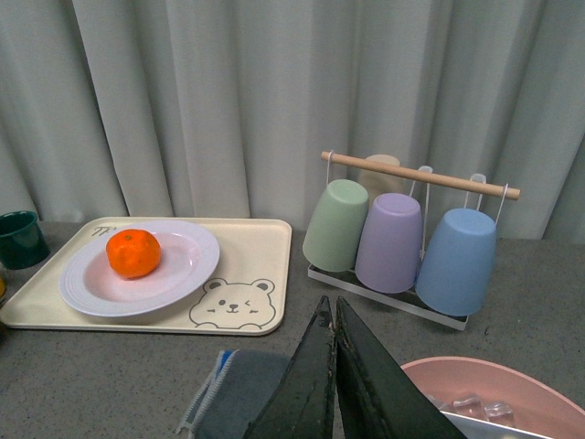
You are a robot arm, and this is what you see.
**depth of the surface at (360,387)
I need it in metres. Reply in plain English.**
The z-distance from the camera to the surface at (360,387) is 0.070 metres.

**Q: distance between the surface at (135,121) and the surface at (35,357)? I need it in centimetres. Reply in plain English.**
The straight-line distance between the surface at (135,121) and the surface at (35,357) is 36.0 centimetres.

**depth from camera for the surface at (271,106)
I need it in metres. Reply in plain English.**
The range from the camera to the surface at (271,106) is 0.573 metres.

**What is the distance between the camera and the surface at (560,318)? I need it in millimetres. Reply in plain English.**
The surface at (560,318) appears at a camera distance of 487 millimetres.

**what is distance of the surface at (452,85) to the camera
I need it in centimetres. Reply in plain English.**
Relative to the camera, the surface at (452,85) sits at a depth of 57.6 centimetres.

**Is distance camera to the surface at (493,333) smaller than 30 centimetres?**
No

